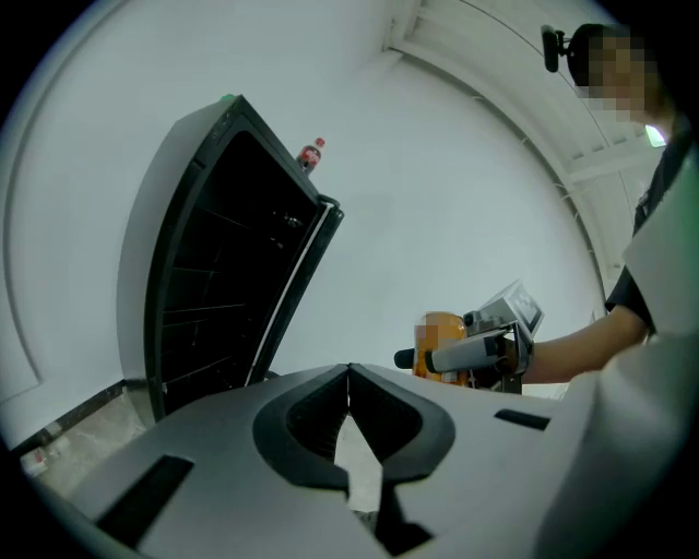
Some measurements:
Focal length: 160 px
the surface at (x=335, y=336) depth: 80.7cm
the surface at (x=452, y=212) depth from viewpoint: 68.9cm
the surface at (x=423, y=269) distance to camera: 73.1cm
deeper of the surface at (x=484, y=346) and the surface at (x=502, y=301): The surface at (x=502, y=301)
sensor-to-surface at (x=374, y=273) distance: 74.8cm
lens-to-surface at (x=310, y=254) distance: 48.2cm
